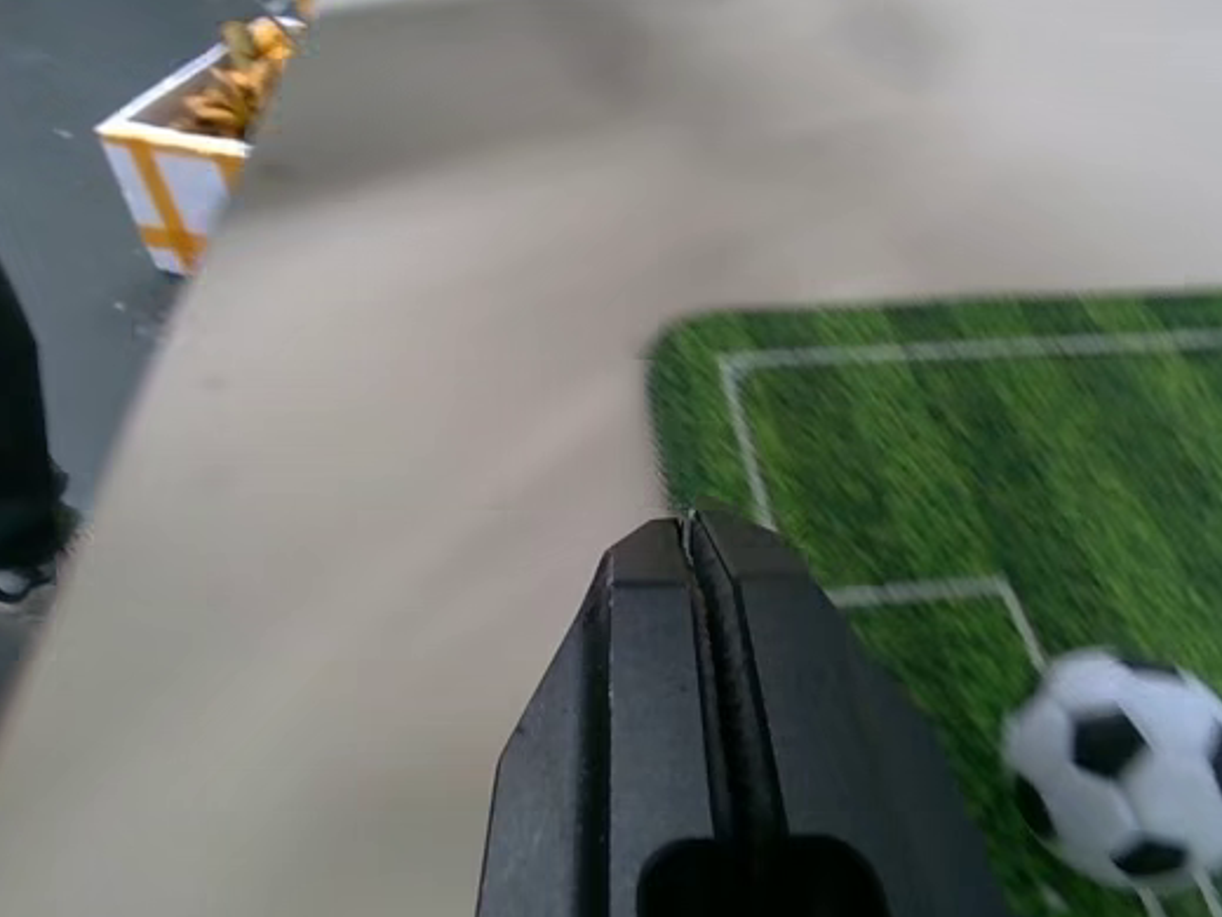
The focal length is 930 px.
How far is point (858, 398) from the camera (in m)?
0.151
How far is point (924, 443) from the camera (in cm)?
14.4
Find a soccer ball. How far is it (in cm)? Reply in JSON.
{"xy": [1136, 772], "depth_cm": 9.3}
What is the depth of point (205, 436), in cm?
15.2
